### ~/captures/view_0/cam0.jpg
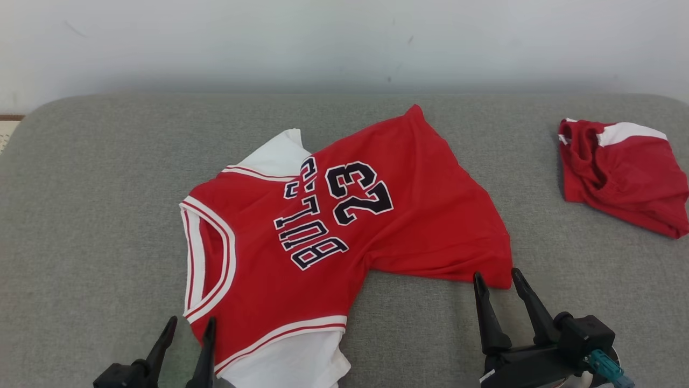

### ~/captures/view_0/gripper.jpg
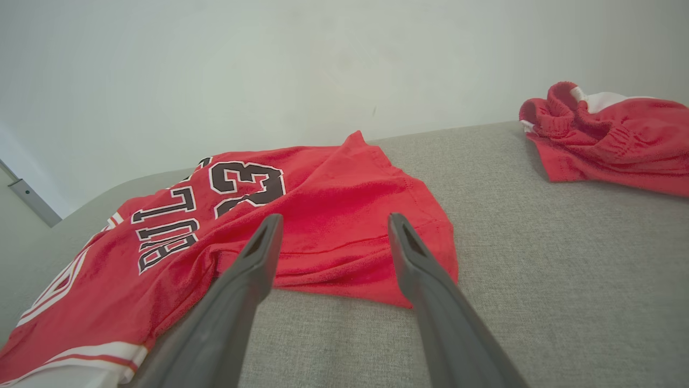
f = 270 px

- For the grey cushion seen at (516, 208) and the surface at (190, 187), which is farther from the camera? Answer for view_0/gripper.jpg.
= surface at (190, 187)
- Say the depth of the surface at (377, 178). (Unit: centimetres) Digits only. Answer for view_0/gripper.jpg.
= 25.2
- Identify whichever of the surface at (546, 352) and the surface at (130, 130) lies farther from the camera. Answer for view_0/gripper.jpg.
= surface at (130, 130)
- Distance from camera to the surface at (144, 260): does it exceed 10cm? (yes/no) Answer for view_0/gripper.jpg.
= yes
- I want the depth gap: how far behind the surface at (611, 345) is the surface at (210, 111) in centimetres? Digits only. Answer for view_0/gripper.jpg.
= 47.4
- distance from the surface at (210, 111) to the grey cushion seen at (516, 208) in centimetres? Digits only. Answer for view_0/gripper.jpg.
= 63.7
